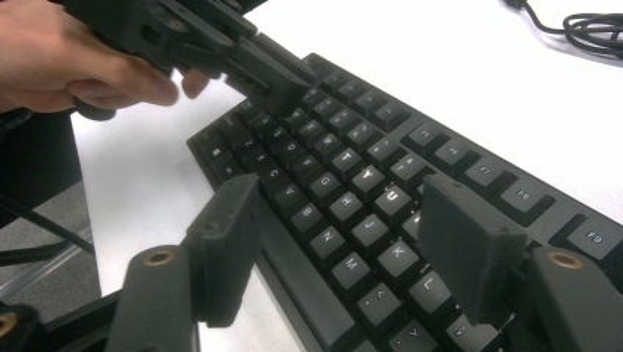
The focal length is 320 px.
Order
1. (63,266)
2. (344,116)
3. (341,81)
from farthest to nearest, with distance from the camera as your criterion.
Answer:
(63,266), (341,81), (344,116)

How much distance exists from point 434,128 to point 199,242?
150mm

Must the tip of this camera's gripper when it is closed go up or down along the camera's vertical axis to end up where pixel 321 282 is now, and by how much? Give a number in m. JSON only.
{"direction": "down", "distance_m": 0.042}

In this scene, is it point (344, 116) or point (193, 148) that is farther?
point (193, 148)

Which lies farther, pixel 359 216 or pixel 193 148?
pixel 193 148

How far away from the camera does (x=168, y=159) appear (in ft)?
0.872

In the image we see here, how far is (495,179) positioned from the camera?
147 mm

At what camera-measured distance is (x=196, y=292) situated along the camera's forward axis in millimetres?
62

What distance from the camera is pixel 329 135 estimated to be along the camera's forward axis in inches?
7.77

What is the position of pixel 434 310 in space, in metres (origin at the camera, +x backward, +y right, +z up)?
(-0.123, 0.048, -0.052)

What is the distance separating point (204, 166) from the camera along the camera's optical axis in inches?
8.86

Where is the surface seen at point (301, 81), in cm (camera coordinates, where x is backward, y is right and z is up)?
(-17.1, -0.5, 5.1)

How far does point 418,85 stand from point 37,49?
23.4cm

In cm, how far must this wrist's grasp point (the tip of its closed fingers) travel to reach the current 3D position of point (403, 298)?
5.8

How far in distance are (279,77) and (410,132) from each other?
0.256 ft

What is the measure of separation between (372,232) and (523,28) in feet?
0.695

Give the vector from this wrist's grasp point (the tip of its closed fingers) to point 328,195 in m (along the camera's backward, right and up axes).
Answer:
(-0.059, 0.000, -0.004)

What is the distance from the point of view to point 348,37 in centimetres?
30.2

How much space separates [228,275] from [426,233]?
0.061m

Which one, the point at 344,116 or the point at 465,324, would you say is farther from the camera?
the point at 344,116

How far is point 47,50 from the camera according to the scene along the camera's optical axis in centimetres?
16.8

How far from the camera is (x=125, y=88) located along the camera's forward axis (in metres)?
0.183

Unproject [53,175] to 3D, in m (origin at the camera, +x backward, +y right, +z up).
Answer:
(-1.102, -0.895, 0.002)

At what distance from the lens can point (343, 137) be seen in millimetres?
197

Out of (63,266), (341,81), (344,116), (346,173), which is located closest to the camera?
(346,173)

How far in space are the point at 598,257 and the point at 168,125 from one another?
30.8cm

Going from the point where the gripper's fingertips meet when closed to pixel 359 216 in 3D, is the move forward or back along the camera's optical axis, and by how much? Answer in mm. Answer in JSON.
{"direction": "forward", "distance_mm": 48}
